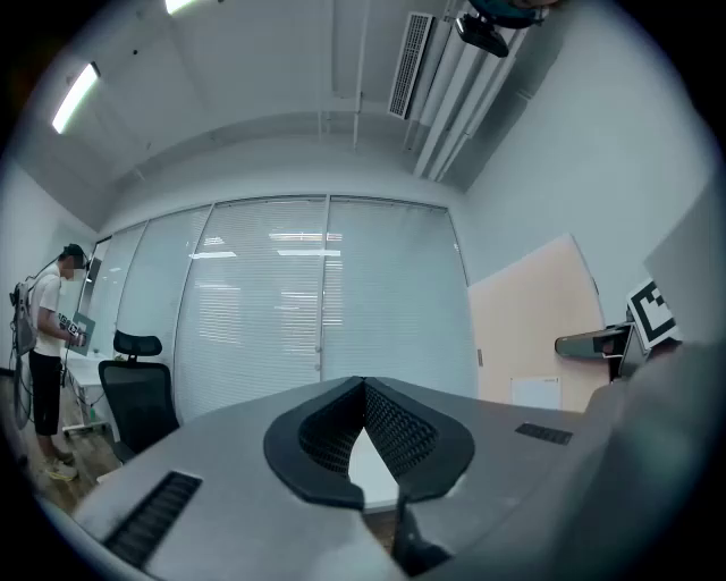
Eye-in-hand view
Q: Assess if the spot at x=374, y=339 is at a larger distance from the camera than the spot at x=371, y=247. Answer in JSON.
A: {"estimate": false}
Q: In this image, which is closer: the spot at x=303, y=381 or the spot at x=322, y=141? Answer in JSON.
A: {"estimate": "spot at x=303, y=381"}
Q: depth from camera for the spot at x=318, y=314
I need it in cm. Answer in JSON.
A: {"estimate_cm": 107.5}
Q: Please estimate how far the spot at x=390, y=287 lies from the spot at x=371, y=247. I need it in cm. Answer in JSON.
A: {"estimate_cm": 33.6}
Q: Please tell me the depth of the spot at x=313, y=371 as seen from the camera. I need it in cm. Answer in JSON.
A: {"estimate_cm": 97.4}
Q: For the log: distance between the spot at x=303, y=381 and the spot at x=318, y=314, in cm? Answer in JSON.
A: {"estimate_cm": 43.1}
